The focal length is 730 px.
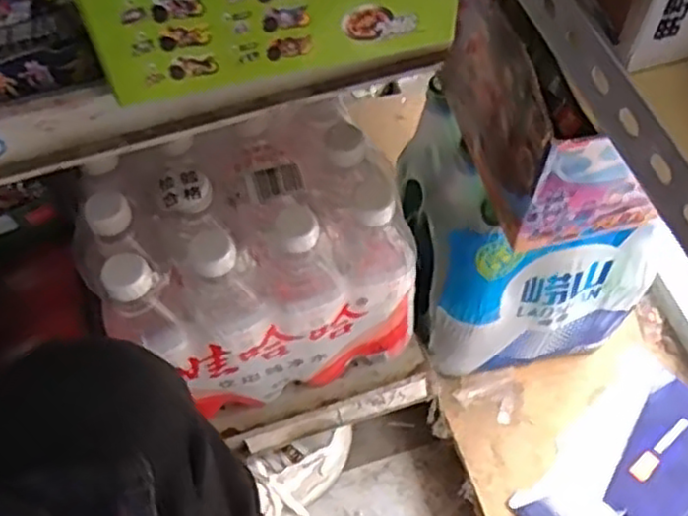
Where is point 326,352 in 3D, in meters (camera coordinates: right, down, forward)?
(-0.015, 0.082, 0.635)

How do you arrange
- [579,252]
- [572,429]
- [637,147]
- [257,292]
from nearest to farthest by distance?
[637,147] → [257,292] → [579,252] → [572,429]

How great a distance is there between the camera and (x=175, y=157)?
59.1cm

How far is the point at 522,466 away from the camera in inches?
28.58

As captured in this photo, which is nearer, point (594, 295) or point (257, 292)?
point (257, 292)

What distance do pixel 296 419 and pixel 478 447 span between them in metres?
0.192

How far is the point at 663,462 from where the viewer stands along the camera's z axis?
2.345ft

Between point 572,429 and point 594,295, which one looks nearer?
point 594,295

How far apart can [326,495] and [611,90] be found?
59.4cm

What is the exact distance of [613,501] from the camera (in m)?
0.703

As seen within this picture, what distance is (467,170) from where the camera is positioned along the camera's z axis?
600mm

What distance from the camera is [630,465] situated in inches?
28.20

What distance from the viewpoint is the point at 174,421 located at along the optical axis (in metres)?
0.363

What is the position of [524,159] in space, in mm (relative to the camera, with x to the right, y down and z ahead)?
(118, -65, 474)

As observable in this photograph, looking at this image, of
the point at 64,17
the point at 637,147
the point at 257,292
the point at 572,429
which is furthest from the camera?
the point at 572,429

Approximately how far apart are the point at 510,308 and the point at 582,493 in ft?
0.685

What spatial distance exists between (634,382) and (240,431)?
414mm

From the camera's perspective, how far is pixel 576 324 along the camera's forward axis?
0.713 m

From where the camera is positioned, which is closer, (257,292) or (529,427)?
(257,292)

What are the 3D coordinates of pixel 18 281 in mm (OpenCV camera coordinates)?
(-283, 20, 637)

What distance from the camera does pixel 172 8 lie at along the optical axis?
1.034 feet

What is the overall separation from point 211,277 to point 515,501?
39.4cm

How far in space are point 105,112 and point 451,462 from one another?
560 millimetres
